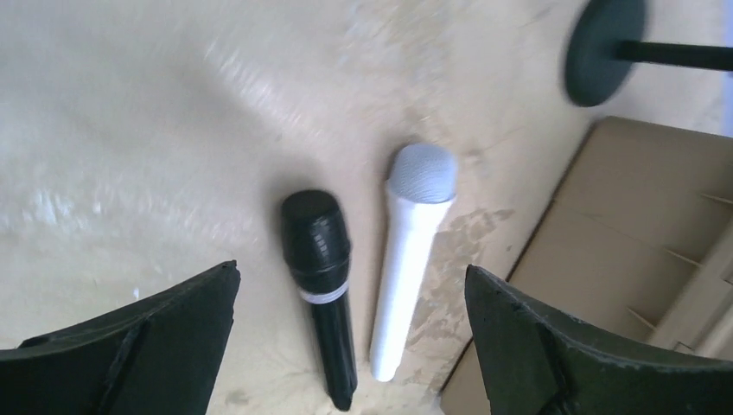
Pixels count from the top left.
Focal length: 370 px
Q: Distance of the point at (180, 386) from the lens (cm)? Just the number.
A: 10.0
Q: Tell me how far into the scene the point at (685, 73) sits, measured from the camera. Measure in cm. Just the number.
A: 47.5
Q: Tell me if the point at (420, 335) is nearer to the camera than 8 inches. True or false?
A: False
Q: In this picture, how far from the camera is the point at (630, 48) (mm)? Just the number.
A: 329
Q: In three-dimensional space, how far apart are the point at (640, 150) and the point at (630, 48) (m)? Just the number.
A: 0.095
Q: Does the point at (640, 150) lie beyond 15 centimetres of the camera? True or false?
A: True
